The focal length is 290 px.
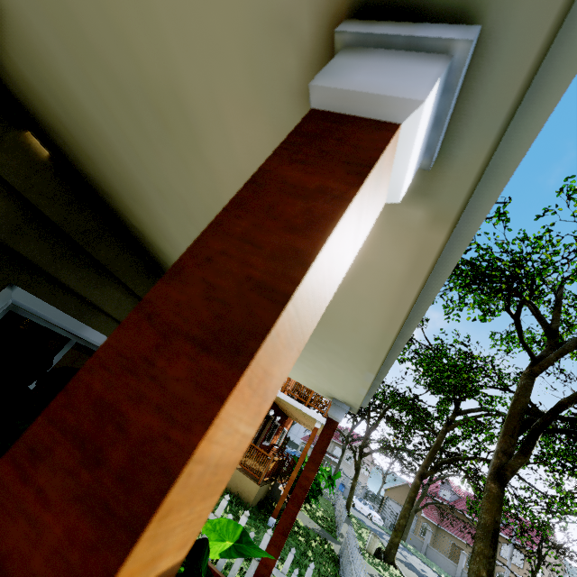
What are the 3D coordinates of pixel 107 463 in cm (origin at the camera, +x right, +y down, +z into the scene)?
(-13, 12, 20)

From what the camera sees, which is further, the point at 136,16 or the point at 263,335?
the point at 136,16

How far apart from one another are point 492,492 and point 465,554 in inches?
1276

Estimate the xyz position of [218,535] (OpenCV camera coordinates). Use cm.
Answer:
(-36, 128, 149)

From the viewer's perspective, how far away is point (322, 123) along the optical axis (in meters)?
0.39

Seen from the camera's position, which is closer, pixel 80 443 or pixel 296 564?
pixel 80 443

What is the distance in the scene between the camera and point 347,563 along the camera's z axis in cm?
885

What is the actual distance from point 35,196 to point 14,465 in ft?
6.23

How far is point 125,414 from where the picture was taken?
0.22 metres

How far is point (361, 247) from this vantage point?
0.90 meters

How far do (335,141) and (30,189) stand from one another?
1884 mm

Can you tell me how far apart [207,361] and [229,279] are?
78mm

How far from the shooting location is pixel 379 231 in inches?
31.8

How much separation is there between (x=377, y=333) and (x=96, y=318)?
6.71 ft

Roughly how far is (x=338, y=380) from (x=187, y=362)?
235 cm

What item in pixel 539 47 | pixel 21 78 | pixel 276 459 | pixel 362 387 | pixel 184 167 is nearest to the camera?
pixel 539 47

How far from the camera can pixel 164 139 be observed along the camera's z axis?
98cm

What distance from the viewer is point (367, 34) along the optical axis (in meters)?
0.43

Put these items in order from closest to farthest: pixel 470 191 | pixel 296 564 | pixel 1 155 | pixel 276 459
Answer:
pixel 470 191, pixel 1 155, pixel 296 564, pixel 276 459

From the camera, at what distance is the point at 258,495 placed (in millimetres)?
10156

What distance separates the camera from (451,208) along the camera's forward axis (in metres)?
0.64

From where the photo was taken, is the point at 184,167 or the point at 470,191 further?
the point at 184,167

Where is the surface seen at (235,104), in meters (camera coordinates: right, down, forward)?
(-0.13, -0.46, 0.72)
